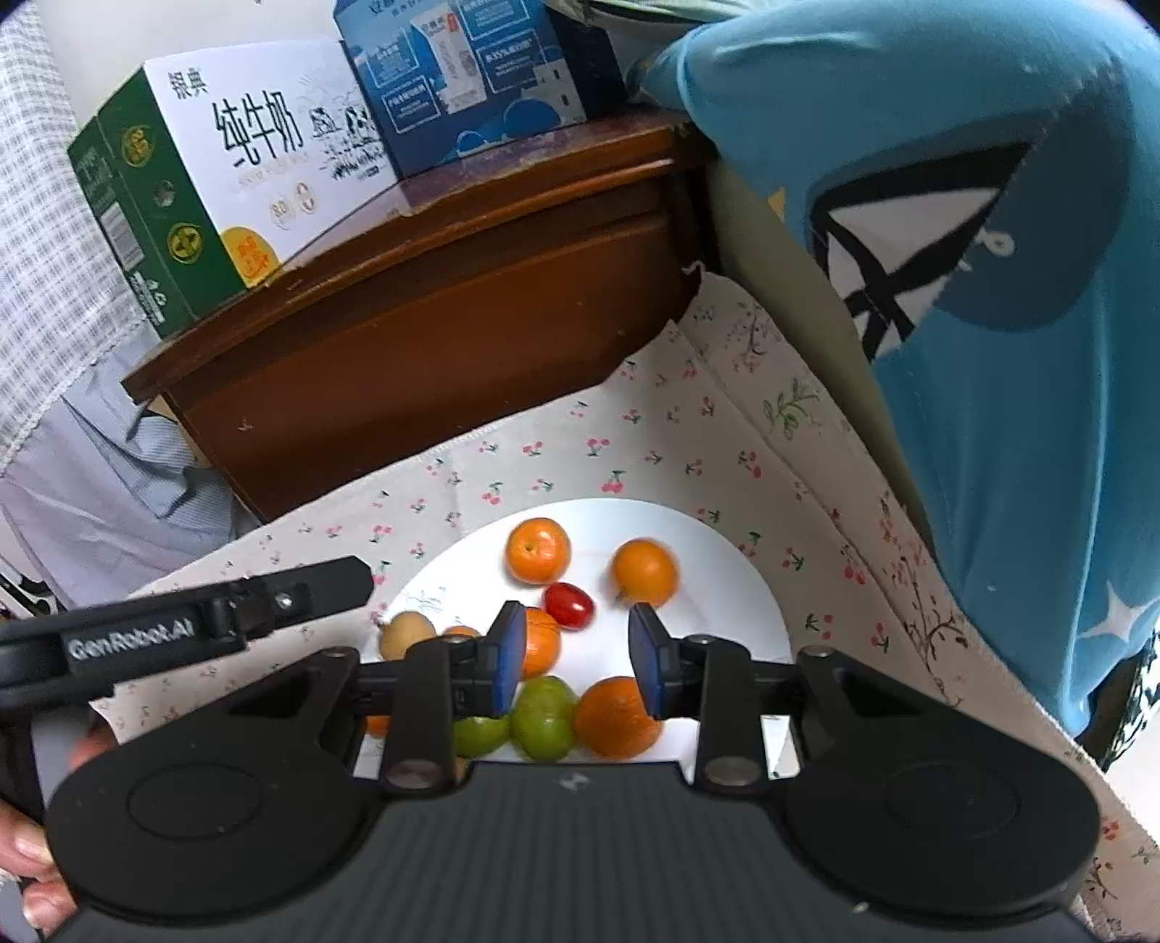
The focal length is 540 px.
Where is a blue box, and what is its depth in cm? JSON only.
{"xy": [457, 80], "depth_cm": 40.9}
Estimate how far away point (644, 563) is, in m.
0.235
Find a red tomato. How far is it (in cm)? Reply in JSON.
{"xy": [565, 600], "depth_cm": 24.0}
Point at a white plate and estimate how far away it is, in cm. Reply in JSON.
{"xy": [723, 597], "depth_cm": 22.8}
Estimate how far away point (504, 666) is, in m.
0.102
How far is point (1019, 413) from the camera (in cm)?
8.6
